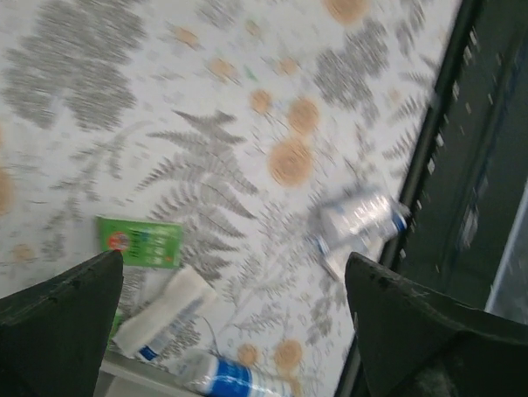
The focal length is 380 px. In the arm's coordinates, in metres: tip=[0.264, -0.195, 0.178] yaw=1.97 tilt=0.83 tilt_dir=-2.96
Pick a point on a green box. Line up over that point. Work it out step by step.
Green box: at (146, 240)
Where the gripper would land: (188, 223)
Error right in the image ≈ -0.034 m
Error up in the image ≈ -0.011 m
Image right, in the arm's axes = (cos(yaw), sin(yaw)) = (cos(1.97), sin(1.97)) = (-0.389, 0.921)
Image up, in the arm's axes = (-sin(yaw), cos(yaw)) = (-0.921, -0.389)
Move = error right × image right + error up × image up = -0.034 × (-0.389, 0.921) + (-0.011) × (-0.921, -0.389) = (0.023, -0.027) m
Goal = tip + move = (0.264, -0.195) + (0.023, -0.027) = (0.287, -0.222) m
Length of the move = √(0.023² + (-0.027)²) = 0.035 m
Already lined up (within 0.02 m)? 0.035 ≥ 0.02, so no
